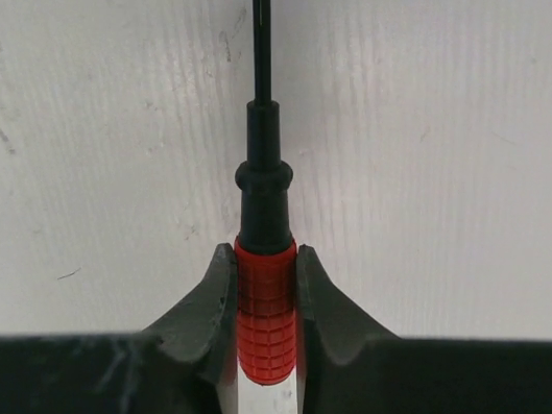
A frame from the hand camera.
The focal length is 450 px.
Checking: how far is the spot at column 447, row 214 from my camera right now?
~8.0 in
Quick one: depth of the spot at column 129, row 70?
~6.8 in
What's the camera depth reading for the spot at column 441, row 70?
~6.9 in
